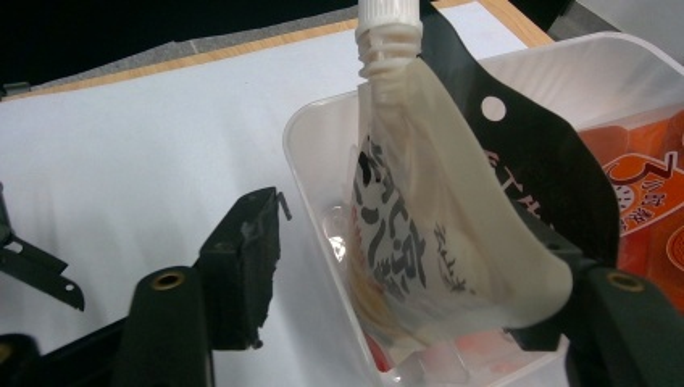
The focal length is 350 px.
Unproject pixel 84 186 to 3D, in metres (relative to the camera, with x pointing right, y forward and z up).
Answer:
(-0.182, 0.246, 0.005)

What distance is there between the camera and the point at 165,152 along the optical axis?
265mm

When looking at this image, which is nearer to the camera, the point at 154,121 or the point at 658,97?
the point at 658,97

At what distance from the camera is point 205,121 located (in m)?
0.282

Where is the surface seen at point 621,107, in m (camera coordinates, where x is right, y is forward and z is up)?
(0.188, 0.234, 0.058)

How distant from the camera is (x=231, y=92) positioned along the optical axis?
299 mm

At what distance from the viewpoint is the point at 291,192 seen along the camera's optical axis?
25.1cm

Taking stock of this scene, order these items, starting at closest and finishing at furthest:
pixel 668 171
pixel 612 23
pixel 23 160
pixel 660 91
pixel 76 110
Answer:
pixel 668 171 → pixel 660 91 → pixel 23 160 → pixel 76 110 → pixel 612 23

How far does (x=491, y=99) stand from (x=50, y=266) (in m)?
0.190

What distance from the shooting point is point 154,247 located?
0.742 ft

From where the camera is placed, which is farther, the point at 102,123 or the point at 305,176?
the point at 102,123

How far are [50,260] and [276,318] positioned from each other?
0.114 meters

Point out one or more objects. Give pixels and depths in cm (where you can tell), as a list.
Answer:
- orange packet (646, 200): 16.7 cm
- clear plastic tub (318, 153)
- white spouted pouch (428, 234)

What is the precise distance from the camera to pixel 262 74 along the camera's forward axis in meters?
0.313

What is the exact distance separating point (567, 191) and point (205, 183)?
8.86 inches

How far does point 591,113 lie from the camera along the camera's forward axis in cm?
25.2

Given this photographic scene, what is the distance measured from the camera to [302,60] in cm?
32.7

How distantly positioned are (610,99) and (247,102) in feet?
0.884
